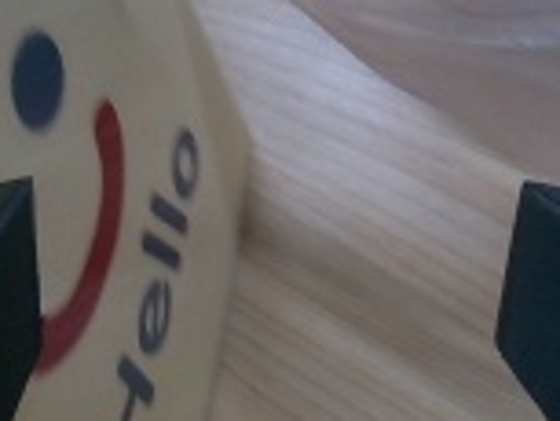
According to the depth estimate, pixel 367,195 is 8 inches from the camera.
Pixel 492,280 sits 8 inches from the camera.
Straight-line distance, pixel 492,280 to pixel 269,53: 4 inches.
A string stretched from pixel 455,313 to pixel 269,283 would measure 2 inches.
